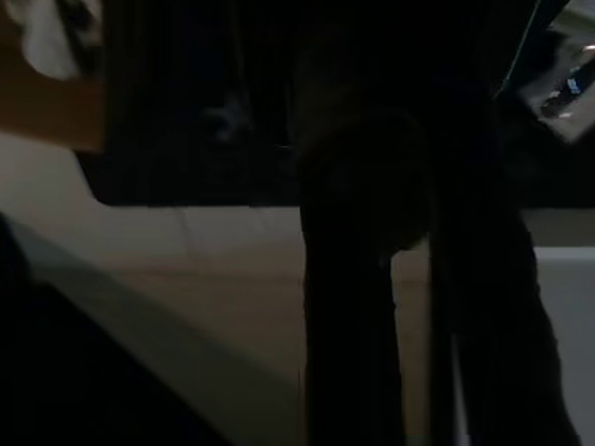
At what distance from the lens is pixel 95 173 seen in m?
0.702

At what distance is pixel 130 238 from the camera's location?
0.765 m

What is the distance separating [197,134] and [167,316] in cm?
30.8

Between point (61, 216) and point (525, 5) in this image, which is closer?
point (525, 5)

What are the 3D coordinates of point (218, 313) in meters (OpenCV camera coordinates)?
(-0.103, 0.118, 0.825)

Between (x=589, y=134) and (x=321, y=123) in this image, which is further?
(x=589, y=134)

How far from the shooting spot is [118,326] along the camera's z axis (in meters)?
0.875

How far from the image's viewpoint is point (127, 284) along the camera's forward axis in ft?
2.681

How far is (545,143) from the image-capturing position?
1.918ft

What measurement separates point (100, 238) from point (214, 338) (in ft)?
0.681

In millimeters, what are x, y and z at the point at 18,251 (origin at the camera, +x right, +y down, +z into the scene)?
(-357, 37, 807)

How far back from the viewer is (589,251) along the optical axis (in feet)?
1.994

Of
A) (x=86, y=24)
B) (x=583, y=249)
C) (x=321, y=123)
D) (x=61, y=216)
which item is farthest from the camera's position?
(x=61, y=216)

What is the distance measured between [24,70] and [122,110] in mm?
108

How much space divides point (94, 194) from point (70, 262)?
0.438 ft

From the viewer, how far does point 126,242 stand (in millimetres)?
770

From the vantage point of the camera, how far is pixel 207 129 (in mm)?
633
